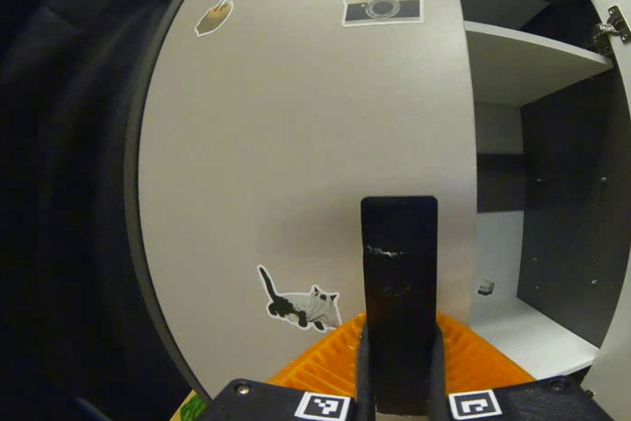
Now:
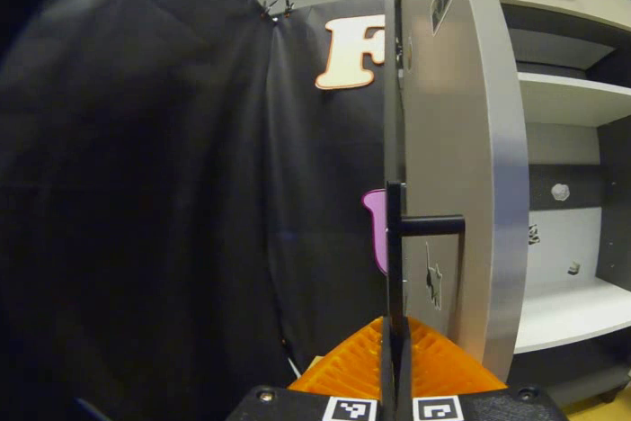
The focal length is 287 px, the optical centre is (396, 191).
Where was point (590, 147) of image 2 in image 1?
[511, 132]
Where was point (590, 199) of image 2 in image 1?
[508, 200]
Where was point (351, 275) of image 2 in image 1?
hidden
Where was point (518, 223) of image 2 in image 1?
moved
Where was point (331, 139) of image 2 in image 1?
hidden
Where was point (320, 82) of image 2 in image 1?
hidden
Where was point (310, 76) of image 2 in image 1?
hidden
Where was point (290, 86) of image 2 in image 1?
hidden
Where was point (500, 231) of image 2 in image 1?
moved
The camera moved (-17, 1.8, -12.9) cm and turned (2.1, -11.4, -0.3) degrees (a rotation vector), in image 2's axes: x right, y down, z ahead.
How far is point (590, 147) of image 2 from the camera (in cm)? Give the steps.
Same point in image 1: (511, 132)
Lens distortion: too large to triangulate
Depth ≈ 58.6 cm
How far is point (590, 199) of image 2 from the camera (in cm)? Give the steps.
Same point in image 1: (508, 200)
Lens distortion: too large to triangulate
Depth ≈ 59.3 cm
